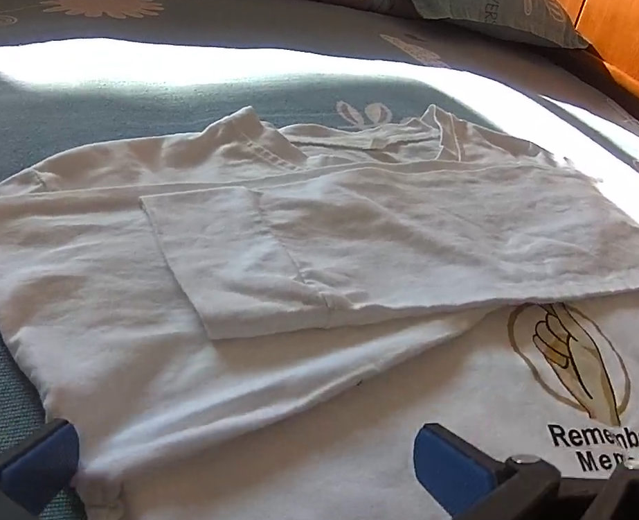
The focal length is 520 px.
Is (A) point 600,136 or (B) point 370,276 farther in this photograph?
(A) point 600,136

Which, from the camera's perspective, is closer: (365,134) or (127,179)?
(127,179)

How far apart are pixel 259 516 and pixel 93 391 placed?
64 mm

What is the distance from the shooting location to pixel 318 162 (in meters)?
0.309

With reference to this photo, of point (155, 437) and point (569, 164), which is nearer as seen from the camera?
point (155, 437)

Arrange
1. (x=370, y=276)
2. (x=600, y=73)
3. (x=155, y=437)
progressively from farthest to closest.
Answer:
(x=600, y=73), (x=370, y=276), (x=155, y=437)

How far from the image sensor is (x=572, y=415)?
0.669 feet

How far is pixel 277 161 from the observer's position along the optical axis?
11.77 inches

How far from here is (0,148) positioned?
24.4 centimetres

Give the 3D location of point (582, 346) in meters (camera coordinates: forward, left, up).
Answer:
(0.245, -0.140, -0.042)

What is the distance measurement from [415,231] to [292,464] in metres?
0.153

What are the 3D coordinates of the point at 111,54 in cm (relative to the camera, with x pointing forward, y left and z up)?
(38.8, 17.0, 17.8)

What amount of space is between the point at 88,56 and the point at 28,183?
21.2cm

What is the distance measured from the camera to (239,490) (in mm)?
141

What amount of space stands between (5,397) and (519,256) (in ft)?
0.887

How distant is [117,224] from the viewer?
21.7 centimetres

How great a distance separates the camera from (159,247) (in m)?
0.213

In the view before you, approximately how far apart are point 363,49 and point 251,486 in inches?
20.83

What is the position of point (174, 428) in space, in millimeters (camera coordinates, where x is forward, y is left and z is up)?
(143, 43, -50)

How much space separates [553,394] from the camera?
0.212 metres

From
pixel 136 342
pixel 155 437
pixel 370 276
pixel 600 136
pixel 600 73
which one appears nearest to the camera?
pixel 155 437

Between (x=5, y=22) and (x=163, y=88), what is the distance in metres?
0.252

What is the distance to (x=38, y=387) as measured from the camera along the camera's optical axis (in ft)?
0.466
